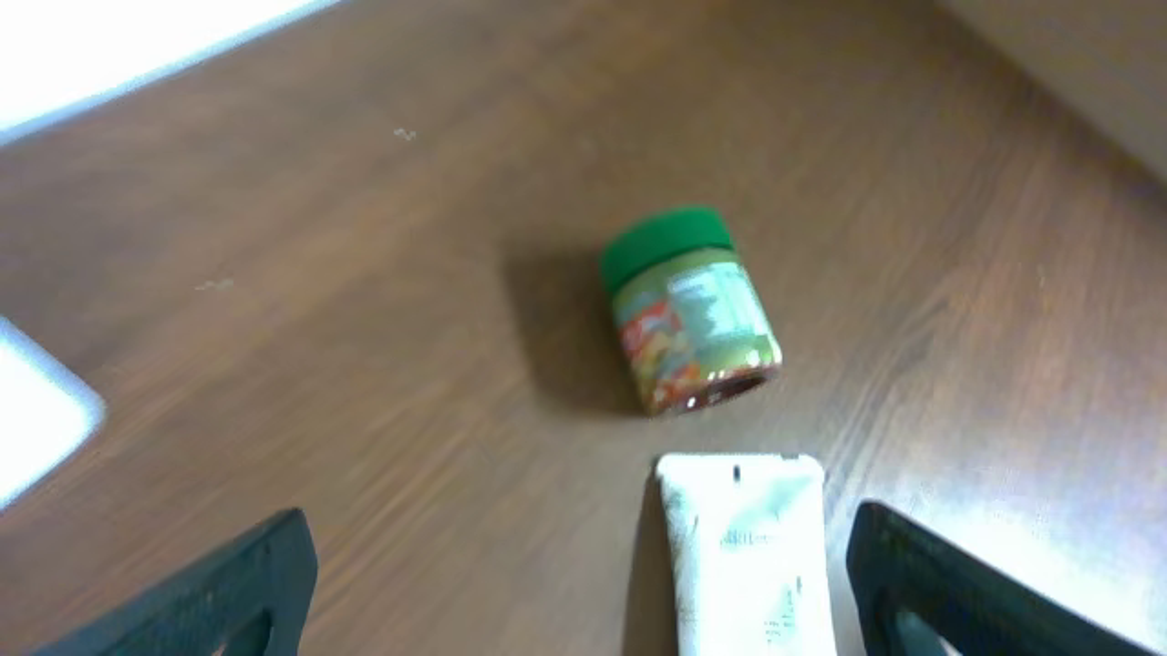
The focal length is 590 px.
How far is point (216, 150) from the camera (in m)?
0.296
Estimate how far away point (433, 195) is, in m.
0.324
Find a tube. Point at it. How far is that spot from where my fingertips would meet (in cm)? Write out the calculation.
Where the fingertips would meet: at (580, 538), depth ≈ 9.5 cm
Tube: at (743, 498), depth ≈ 27.0 cm
Forward = object depth - fingertip depth = 27.0 - 9.5 = 17.5 cm
Right of the fingertips ≈ 7.3 cm
Down from the fingertips ≈ 4.3 cm
Straight-line distance = √(forward² + right² + down²) = √(17.5² + 7.3² + 4.3²) = 19.4 cm
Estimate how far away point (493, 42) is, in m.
0.388
